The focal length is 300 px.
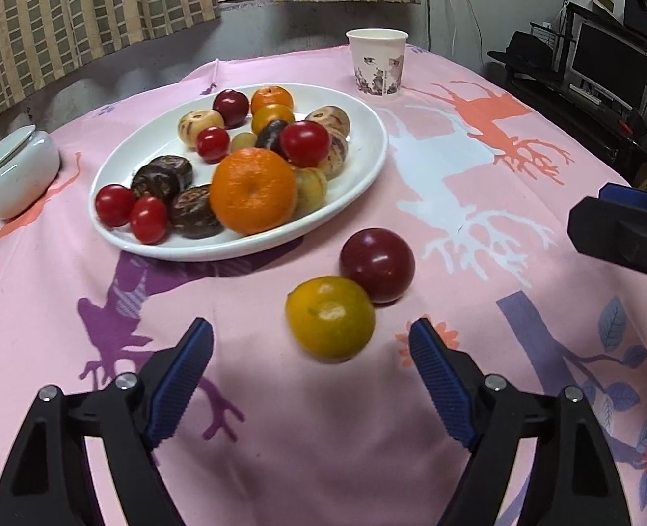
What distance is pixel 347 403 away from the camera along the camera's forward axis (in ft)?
0.425

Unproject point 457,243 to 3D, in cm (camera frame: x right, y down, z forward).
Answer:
(8.8, -1.1, 18.5)

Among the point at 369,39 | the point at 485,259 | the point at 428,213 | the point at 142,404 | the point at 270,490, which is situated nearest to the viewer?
the point at 142,404

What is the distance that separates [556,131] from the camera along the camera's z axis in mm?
261

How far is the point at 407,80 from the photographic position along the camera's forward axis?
0.361m

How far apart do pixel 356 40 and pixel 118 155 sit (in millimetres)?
279

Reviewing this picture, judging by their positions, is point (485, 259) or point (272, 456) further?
point (485, 259)

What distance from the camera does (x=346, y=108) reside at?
265 mm

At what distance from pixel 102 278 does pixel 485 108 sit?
0.424 m

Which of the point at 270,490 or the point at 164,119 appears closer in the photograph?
the point at 270,490

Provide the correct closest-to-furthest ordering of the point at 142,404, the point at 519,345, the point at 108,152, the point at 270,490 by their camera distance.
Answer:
the point at 142,404 → the point at 270,490 → the point at 519,345 → the point at 108,152

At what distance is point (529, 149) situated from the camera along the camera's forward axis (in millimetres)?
236

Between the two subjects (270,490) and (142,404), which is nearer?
(142,404)

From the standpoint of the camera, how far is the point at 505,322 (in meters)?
0.148

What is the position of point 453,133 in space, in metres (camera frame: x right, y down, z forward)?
(0.132, -0.126, 0.261)

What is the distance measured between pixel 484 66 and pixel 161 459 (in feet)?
4.887

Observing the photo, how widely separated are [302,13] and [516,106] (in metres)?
0.774

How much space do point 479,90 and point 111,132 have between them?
1.689 ft

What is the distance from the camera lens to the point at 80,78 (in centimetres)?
59.1

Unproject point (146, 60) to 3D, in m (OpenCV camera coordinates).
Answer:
(-0.548, -0.621, 0.657)

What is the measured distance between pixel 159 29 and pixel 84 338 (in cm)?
84.1

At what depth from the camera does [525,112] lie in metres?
0.285

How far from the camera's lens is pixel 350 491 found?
10.3 cm
